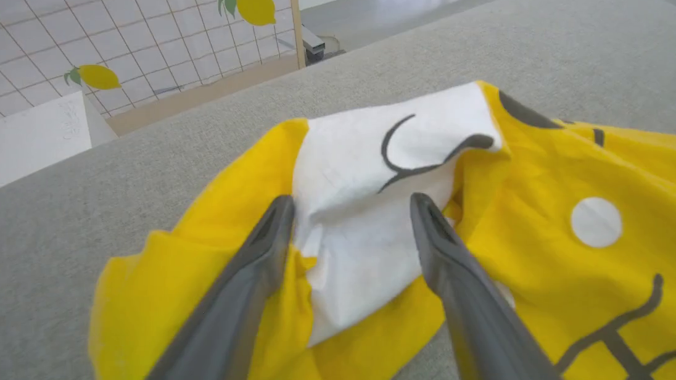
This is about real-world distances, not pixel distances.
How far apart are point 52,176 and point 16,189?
20 mm

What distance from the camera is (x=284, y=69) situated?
74.5cm

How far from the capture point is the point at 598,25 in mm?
305

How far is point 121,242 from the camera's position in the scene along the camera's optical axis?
142mm

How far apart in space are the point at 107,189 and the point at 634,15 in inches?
21.70

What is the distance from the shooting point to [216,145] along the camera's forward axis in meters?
0.18

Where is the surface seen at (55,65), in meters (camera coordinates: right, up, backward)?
(-0.497, 0.220, -0.505)

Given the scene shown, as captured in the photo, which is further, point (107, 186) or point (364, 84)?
point (364, 84)

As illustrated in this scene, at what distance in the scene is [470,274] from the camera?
0.07 metres

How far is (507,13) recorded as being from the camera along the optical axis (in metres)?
0.32

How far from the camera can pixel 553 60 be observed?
0.25 meters

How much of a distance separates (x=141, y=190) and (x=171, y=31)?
54.5 cm

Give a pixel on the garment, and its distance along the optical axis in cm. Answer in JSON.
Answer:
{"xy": [563, 168], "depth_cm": 12.2}

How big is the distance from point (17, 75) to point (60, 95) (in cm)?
6.6

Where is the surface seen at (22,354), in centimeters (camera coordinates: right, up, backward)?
(-12.4, -6.5, -11.2)

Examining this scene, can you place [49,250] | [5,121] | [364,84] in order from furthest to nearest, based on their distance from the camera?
1. [5,121]
2. [364,84]
3. [49,250]

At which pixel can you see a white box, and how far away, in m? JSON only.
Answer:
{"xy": [15, 144], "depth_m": 0.466}

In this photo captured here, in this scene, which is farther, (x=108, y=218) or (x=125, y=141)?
(x=125, y=141)

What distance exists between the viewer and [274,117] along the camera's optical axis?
20.3 cm
